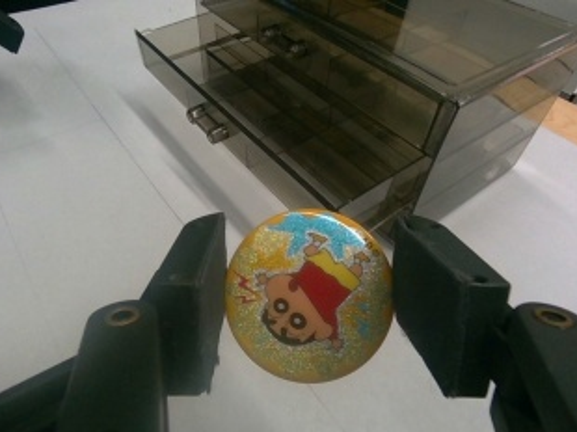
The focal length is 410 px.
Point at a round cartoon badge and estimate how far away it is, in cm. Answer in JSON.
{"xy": [309, 308], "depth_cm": 8.4}
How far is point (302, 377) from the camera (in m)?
0.085
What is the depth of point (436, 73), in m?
0.186
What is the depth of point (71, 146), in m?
0.308
